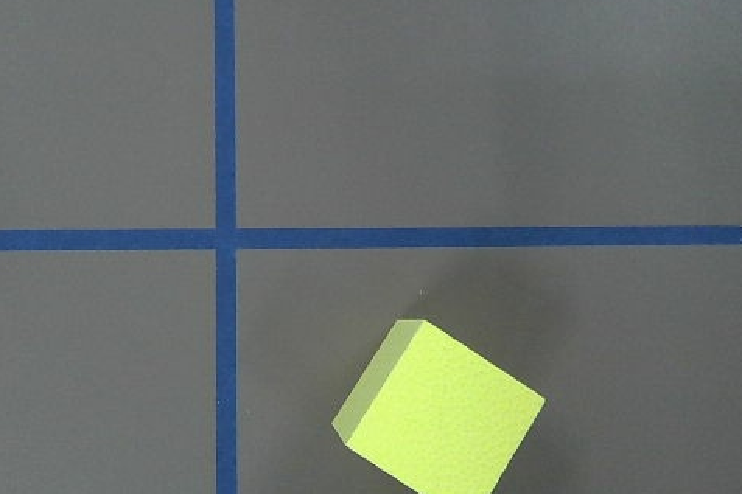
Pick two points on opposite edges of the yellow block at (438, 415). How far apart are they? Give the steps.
Real size ≈ 6.0 cm
Opposite edges: (397, 479), (478, 354)
Size in pixels = sqrt((478 - 397)^2 + (479 - 354)^2) = 149 px
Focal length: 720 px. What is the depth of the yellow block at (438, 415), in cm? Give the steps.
Distance from the camera = focal length * real size / size in pixels = 720 * 6.0 / 149 = 29.0 cm
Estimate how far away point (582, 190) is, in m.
0.37
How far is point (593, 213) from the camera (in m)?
0.37
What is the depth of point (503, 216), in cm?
36.3
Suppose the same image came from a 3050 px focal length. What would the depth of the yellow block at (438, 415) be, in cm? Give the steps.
Distance from the camera = focal length * real size / size in pixels = 3050 * 6.0 / 149 = 122.8 cm
